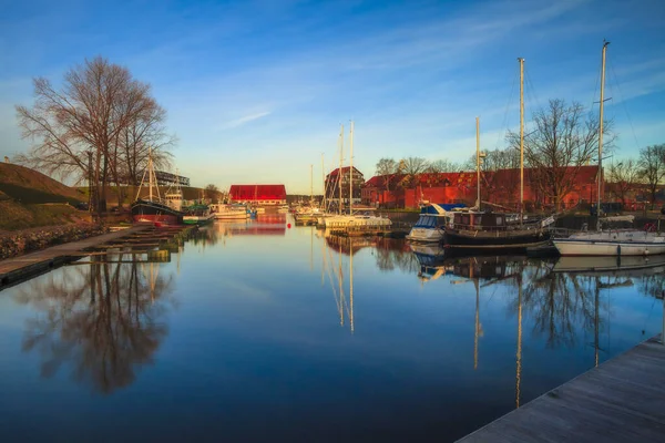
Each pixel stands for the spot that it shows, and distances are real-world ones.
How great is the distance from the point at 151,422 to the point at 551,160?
4539 centimetres

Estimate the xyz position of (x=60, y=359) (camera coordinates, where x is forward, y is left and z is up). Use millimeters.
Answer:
(8578, 5168, -2621)

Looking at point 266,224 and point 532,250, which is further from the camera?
point 266,224

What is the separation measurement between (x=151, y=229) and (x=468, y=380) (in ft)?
124

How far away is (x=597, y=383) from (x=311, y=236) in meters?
34.2

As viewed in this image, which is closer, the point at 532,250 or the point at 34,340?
the point at 34,340

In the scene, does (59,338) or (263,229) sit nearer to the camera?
(59,338)

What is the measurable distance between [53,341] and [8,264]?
1066 cm

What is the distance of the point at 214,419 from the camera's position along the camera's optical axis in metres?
6.30

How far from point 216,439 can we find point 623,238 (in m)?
25.3

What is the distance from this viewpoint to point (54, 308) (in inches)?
491

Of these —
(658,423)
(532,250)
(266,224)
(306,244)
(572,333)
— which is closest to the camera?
(658,423)

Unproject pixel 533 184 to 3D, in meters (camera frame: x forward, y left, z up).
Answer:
(52.38, -23.33, 4.31)

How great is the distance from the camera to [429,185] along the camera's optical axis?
79.0m

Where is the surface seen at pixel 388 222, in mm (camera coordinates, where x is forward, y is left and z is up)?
(47125, -5840, -58)

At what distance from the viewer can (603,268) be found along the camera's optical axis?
2086 centimetres

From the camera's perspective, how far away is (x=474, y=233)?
90.0ft

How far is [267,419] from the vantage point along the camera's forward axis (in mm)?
6363

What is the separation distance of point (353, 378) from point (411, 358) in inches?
62.5

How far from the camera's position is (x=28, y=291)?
14.6m

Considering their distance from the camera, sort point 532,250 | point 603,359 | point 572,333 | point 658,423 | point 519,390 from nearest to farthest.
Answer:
point 658,423 < point 519,390 < point 603,359 < point 572,333 < point 532,250

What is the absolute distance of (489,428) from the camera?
5.12 metres

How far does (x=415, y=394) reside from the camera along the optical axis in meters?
7.12
